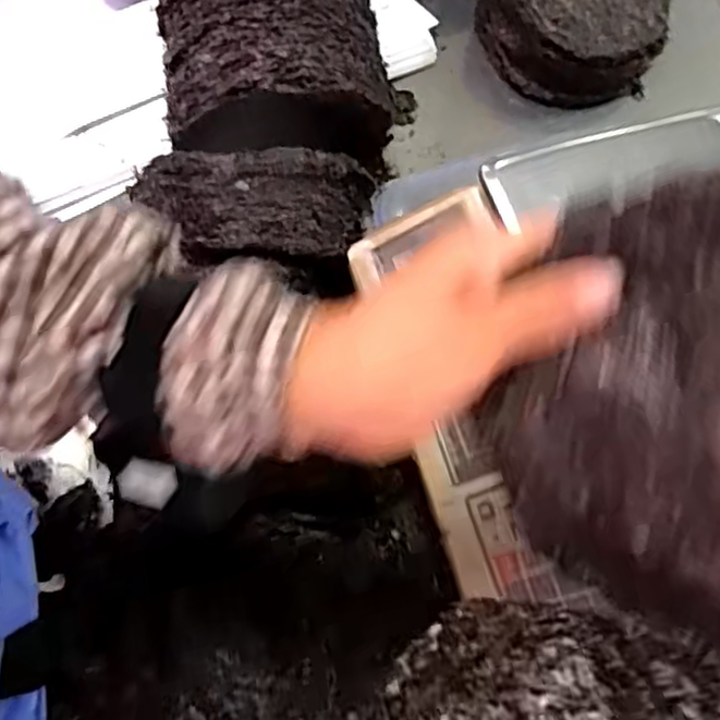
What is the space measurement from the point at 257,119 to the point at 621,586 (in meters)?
0.438

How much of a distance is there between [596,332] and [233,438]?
0.145 metres

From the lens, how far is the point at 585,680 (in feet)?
1.073

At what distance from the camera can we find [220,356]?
0.282 meters

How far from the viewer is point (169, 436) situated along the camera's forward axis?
291 millimetres

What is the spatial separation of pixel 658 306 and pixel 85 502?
0.551m

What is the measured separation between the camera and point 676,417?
11.48 inches

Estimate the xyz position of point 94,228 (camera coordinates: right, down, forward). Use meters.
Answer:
(-0.112, -0.056, 0.304)

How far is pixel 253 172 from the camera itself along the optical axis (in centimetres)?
56.2

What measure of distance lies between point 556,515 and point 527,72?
25.89 inches

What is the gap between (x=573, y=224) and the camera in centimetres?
29.3

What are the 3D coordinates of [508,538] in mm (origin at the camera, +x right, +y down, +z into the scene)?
(92, 108, 529)

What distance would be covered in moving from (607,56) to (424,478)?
538mm

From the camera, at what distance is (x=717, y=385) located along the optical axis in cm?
28.4

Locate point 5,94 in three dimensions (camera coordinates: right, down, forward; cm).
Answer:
(-46.5, -34.7, 91.1)

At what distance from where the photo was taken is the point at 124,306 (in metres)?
0.293

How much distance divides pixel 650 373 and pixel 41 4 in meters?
0.881

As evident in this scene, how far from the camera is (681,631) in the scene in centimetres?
34.1
